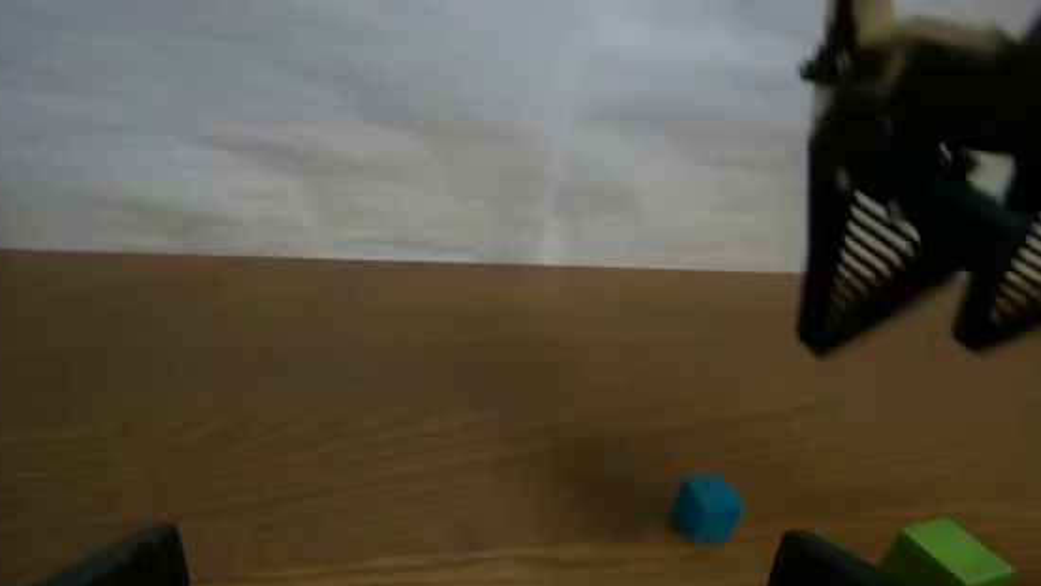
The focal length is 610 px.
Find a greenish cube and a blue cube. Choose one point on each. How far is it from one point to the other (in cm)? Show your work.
Greenish cube: pixel (942, 564), depth ~ 24.8 cm
Blue cube: pixel (706, 507), depth ~ 34.3 cm
Offset in the image plane ~ 6.1 cm
Depth offset = 34.3 - 24.8 = 9.5 cm
Straight-line distance = sqrt(offset in the image plane**2 + depth offset**2) = sqrt(6.1**2 + 9.5**2) = 11.3 cm
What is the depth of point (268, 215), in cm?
59.6
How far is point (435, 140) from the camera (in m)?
0.593
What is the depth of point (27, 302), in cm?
48.0
